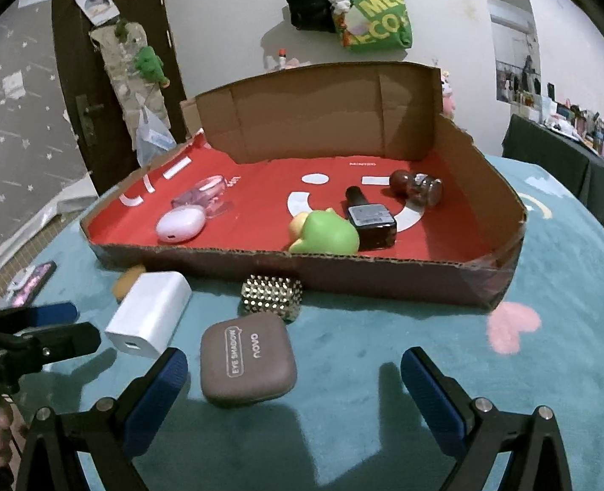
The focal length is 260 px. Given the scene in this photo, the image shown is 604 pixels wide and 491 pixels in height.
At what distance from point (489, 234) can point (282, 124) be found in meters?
0.310

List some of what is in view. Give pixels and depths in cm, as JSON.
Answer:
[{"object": "eye shadow case", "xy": [247, 357], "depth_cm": 11.3}, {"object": "teal cloth", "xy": [377, 405], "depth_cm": 10.1}, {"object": "cardboard tray", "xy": [377, 277], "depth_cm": 13.1}]

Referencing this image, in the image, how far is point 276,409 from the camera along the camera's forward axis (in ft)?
0.348

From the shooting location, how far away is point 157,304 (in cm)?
14.3

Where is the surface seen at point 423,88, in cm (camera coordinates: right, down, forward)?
(15.3, -20.4, 26.1)

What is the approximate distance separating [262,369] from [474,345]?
0.116m

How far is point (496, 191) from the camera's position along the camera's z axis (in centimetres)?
11.9

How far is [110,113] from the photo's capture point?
85.9 centimetres

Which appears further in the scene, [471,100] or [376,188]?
[471,100]

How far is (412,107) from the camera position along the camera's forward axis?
0.924ft

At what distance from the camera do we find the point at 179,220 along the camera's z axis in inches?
8.84

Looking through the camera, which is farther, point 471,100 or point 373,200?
point 471,100

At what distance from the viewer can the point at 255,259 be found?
14.0cm

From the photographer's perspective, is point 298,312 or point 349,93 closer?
point 298,312

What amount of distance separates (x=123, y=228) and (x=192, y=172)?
14.0 cm

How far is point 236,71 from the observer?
1.192 metres

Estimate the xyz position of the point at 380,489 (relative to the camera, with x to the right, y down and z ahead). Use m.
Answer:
(0.034, 0.098, 0.067)

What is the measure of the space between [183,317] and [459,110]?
1.421m
